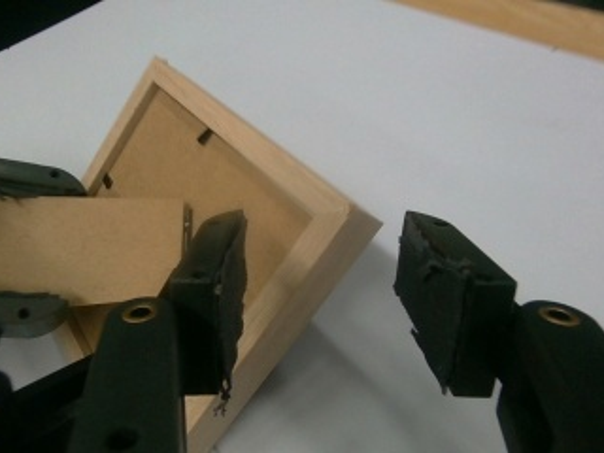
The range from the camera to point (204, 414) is 13.1cm.
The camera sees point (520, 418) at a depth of 6.3cm.
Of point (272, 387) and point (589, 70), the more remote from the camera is point (589, 70).
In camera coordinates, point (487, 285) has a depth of 6.8cm.
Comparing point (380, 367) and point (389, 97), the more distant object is point (389, 97).
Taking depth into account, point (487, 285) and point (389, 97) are 22.9cm apart.
